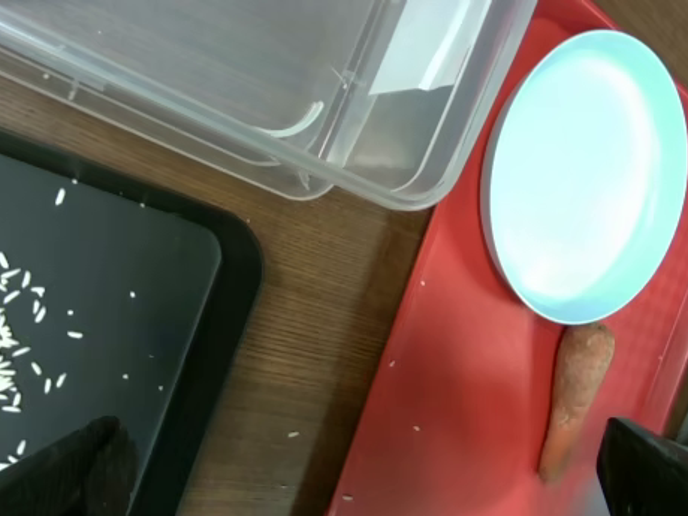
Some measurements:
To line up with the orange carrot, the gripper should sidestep right.
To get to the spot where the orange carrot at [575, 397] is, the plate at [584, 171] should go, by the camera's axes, 2 millimetres left, 155 millimetres down and 9 millimetres forward.
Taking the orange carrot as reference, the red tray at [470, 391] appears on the left side in the photo.
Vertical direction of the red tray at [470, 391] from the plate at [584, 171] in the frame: down
